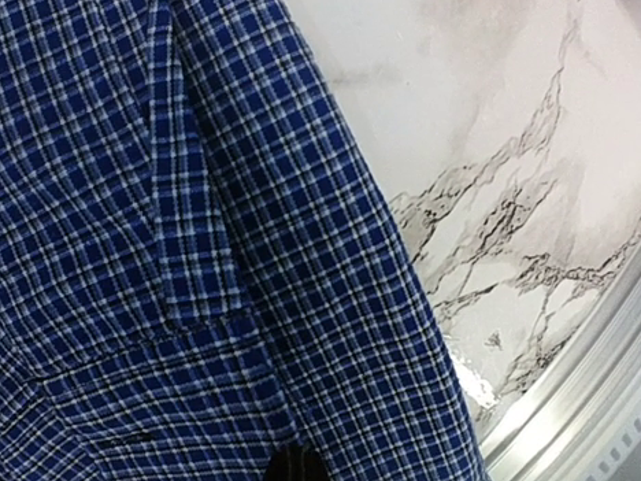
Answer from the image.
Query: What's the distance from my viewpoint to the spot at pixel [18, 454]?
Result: 12 centimetres.
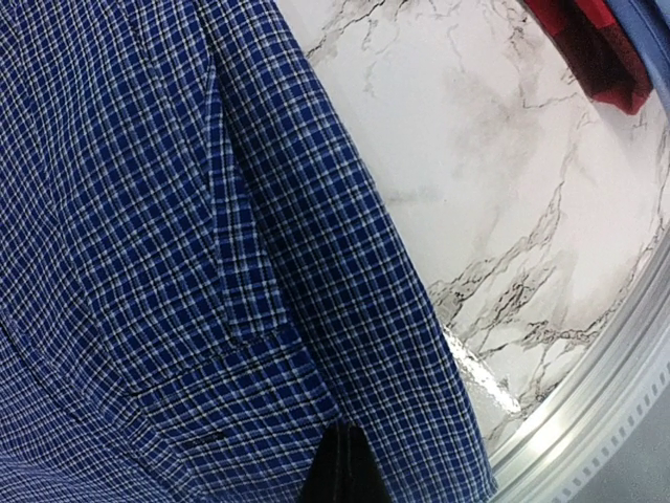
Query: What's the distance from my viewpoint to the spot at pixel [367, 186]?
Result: 12 centimetres.
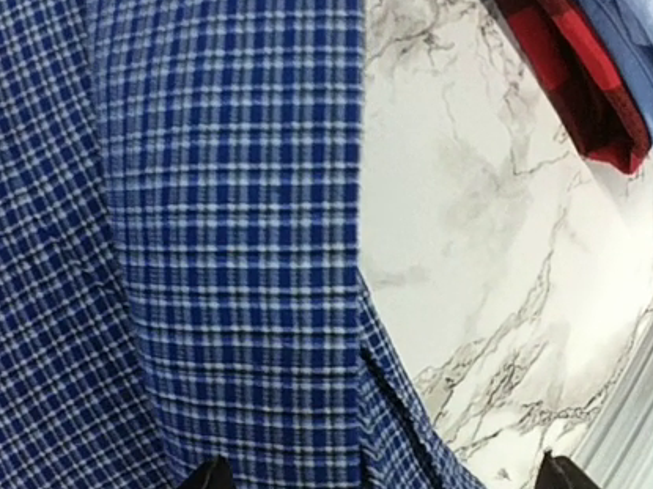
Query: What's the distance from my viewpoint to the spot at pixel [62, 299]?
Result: 14 centimetres.
